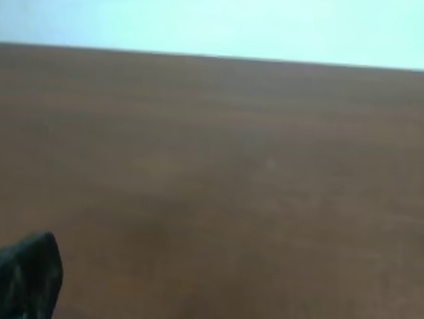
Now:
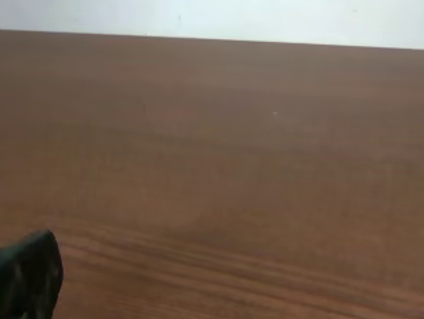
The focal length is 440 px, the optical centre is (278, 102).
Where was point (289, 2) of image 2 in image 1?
[288, 17]
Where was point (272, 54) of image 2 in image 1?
[269, 76]
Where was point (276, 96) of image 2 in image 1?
[274, 135]
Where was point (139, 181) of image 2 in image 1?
[117, 257]
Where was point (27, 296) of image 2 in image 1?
on the gripper
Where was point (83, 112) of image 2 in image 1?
[58, 156]
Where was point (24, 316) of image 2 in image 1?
on the gripper
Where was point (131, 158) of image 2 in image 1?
[109, 224]
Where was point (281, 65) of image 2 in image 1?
[280, 91]
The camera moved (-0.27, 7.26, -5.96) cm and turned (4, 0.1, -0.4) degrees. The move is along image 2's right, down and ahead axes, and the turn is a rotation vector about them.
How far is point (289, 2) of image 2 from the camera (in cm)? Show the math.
Match in image 1: (288, 17)
Lens distortion: small
Without the rotation = (288, 17) rotated by (-4, -0.1, 0.4) degrees = (288, 49)
Shift in y = 49 − 2 = 47 px
Pixels from centre = 49 − 102 = -53 px
Depth = (focal length × move down − pixels from centre × move ahead) ÷ shift = (440 × 7.26 − (-53) × (-5.96)) ÷ 47 = (3194.4 − 315.88) ÷ 47 = 2878.52 ÷ 47 = 61.2 cm
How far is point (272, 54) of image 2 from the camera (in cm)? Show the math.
Match in image 1: (269, 76)
Lens distortion: small
Without the rotation = (269, 76) rotated by (-4, -0.1, 0.4) degrees = (268, 107)
Shift in y = 107 − 54 = 53 px
Pixels from centre = 107 − 102 = 5 px
Depth = (focal length × move down − pixels from centre × move ahead) ÷ shift = (440 × 7.26 − 5 × (-5.96)) ÷ 53 = (3194.4 − (-29.8)) ÷ 53 = 3224.2 ÷ 53 = 60.8 cm
